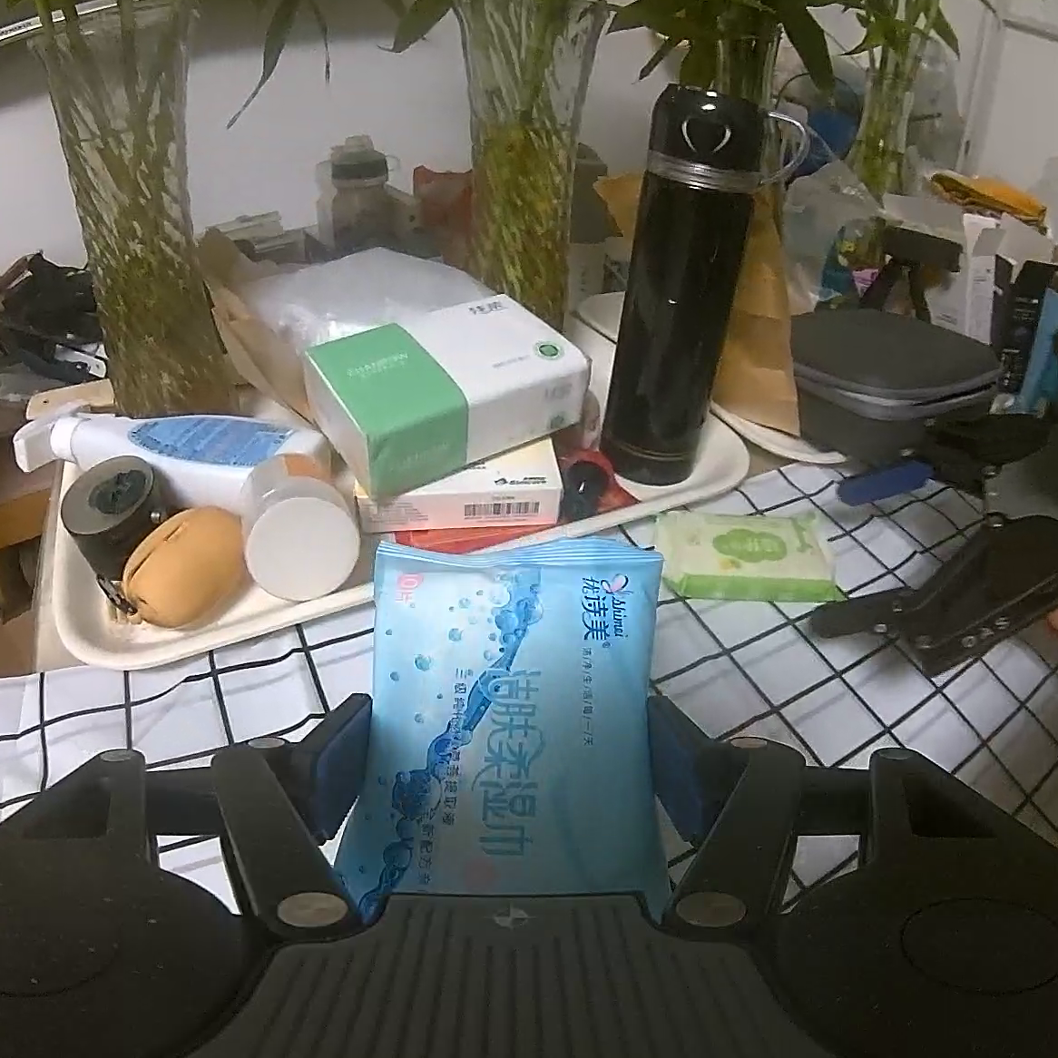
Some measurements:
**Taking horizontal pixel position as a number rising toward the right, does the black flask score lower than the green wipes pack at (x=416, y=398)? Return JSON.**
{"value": "no"}

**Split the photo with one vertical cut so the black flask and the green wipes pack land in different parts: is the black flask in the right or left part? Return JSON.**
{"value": "right"}

